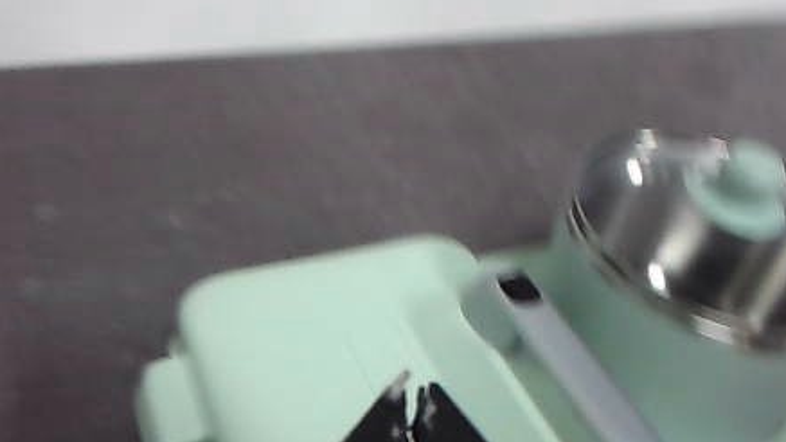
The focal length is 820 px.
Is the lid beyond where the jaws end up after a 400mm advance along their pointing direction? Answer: No
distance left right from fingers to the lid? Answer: Right 159mm
